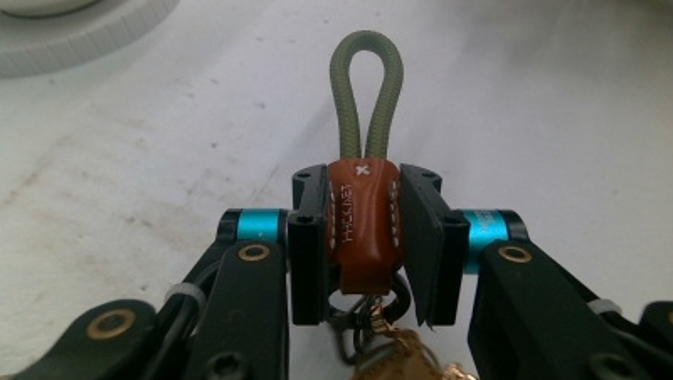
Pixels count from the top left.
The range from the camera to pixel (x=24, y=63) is 19.2 cm.
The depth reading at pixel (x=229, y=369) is 4.8 cm.
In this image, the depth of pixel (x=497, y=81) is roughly 19.5 cm.
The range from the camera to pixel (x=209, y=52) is 20.7 cm.
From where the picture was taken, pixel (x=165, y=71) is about 19.8 cm away.
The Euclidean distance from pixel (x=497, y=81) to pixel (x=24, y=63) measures 25.3 cm.
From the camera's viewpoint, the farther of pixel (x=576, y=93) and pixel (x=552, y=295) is pixel (x=576, y=93).
